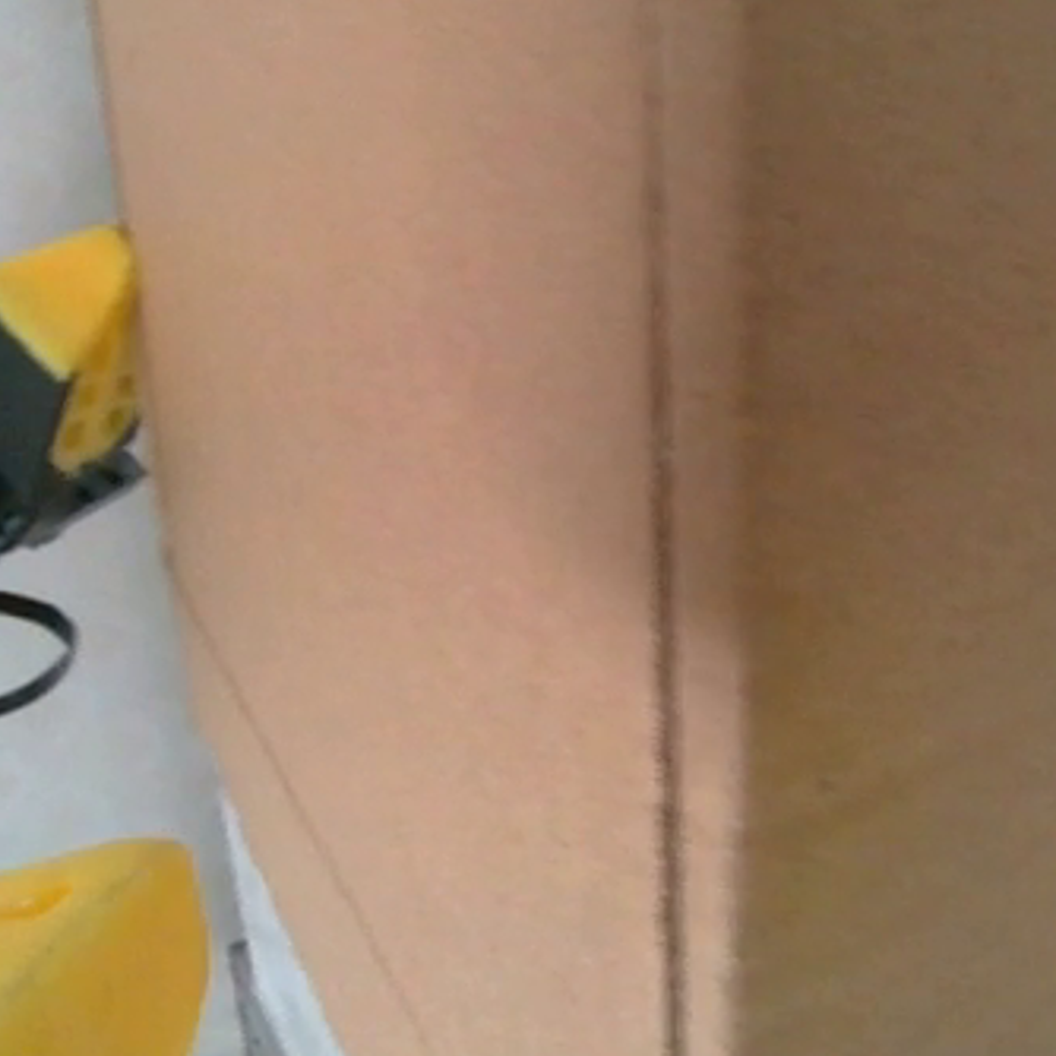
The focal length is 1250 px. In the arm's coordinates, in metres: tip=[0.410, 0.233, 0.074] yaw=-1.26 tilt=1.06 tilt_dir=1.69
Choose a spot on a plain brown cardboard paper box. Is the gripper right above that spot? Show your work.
Plain brown cardboard paper box: at (675, 143)
Where the gripper would land: (800, 846)
Gap right in the picture: about 0.001 m
Gap up in the picture: about 0.056 m
Picture right, in the arm's axes = (cos(yaw), sin(yaw)) = (cos(-1.26), sin(-1.26)) = (0.306, -0.952)
Picture up, in the arm's axes = (-sin(yaw), cos(yaw)) = (0.952, 0.306)
Move = gap right * picture right + gap up * picture up = 0.001 * (0.306, -0.952) + 0.056 * (0.952, 0.306) = (0.054, 0.016) m
Goal = tip + move = (0.410, 0.233) + (0.054, 0.016) = (0.464, 0.249) m
Distance to move = sqrt(0.054^2 + 0.016^2) = 0.056 m
Lined up (within 0.02 m)? 0.056 >= 0.02, so no
